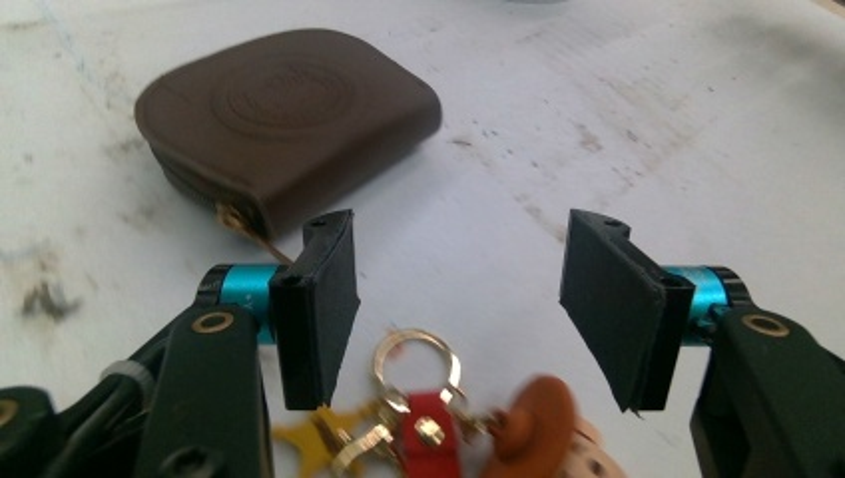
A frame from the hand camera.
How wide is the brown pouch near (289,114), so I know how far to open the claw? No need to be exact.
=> 105 millimeters
